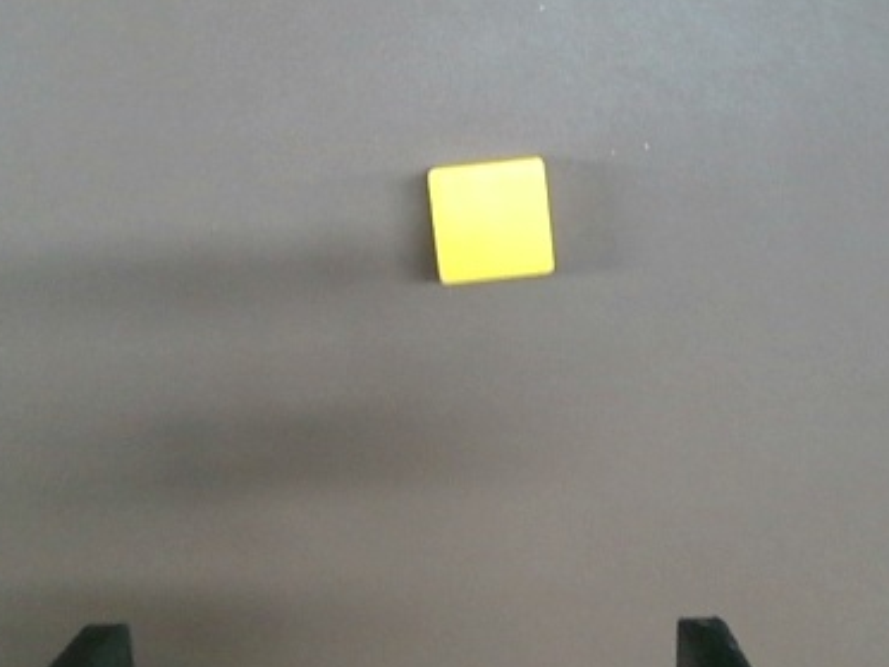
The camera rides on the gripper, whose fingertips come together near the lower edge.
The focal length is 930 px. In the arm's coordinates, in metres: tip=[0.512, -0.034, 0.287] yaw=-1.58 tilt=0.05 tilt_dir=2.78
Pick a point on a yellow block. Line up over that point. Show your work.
Yellow block: at (491, 209)
Where the gripper would land: (449, 326)
Error right in the image: about 0.020 m
Error up in the image: about 0.059 m
Image right, in the arm's axes = (cos(yaw), sin(yaw)) = (cos(-1.58), sin(-1.58)) = (-0.009, -1.000)
Image up, in the arm's axes = (-sin(yaw), cos(yaw)) = (1.000, -0.009)
Move = error right * image right + error up * image up = 0.020 * (-0.009, -1.000) + 0.059 * (1.000, -0.009) = (0.059, -0.021) m
Goal = tip + move = (0.512, -0.034) + (0.059, -0.021) = (0.571, -0.055) m
Length of the move = sqrt(0.059^2 + (-0.021)^2) = 0.063 m
Lined up already (within 0.02 m)? 0.063 >= 0.02, so no
